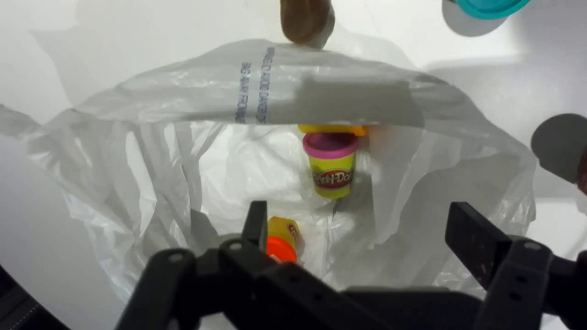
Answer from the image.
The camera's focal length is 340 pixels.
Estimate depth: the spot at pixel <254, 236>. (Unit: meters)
0.125
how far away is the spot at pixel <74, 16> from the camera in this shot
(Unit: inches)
13.0
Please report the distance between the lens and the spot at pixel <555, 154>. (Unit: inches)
11.7
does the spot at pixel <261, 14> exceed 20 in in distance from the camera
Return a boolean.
false
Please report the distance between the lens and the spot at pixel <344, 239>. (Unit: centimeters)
36.9
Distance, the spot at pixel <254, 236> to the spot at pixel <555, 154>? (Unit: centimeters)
30.1
